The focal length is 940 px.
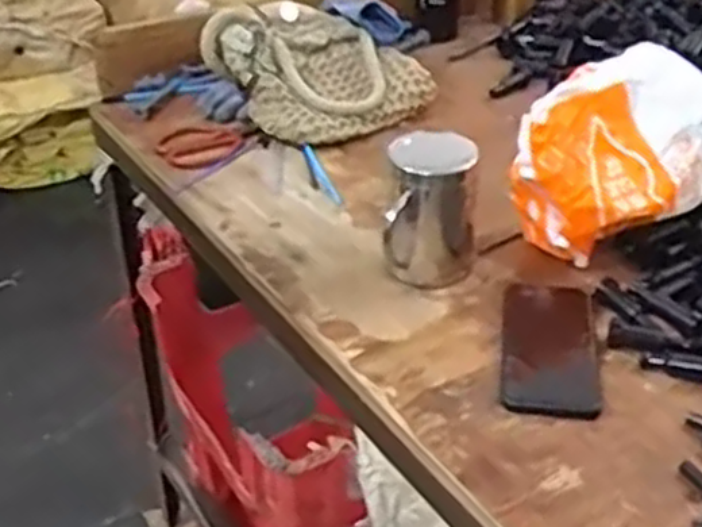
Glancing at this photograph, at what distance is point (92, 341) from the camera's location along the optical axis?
187.5 centimetres

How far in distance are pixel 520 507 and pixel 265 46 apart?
0.65m

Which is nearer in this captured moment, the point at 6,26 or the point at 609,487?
the point at 609,487

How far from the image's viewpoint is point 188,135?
1.08 metres

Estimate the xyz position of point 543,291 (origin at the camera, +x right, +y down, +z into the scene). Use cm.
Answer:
(17.9, 2.6, 88.0)

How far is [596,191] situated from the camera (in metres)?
0.78

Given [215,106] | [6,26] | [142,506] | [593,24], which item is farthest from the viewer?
[6,26]

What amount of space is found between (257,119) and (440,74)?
0.945ft

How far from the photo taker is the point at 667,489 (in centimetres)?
65.2

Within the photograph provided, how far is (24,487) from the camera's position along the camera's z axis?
62.64 inches

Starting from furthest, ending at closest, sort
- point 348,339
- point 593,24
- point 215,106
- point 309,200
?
point 593,24, point 215,106, point 309,200, point 348,339

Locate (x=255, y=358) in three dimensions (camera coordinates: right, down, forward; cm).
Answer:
(-18.2, 18.2, 180.5)

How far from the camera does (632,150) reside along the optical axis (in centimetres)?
80.8

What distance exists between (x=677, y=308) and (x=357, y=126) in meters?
0.43

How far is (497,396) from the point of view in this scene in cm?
72.4

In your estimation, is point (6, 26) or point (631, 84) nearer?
point (631, 84)

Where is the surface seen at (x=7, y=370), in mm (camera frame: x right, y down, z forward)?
(-677, 212, 1851)

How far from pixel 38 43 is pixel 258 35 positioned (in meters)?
1.27

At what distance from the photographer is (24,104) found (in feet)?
7.23

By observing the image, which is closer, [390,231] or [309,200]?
[390,231]

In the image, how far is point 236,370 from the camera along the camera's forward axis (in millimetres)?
1800

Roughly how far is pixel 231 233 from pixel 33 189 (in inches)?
62.12

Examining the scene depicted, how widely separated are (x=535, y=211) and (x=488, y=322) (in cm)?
11.6
